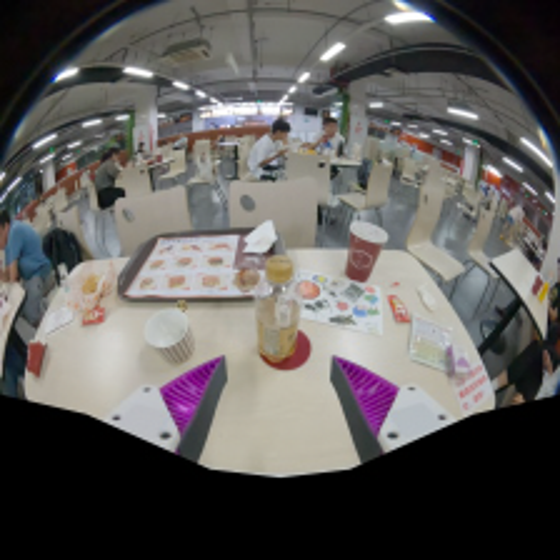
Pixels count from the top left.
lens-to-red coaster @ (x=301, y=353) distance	34.8 centimeters
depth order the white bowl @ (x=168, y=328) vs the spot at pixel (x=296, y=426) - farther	The white bowl @ (x=168, y=328)
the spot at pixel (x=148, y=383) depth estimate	27.8 centimeters
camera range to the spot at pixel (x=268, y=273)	24.0 centimeters
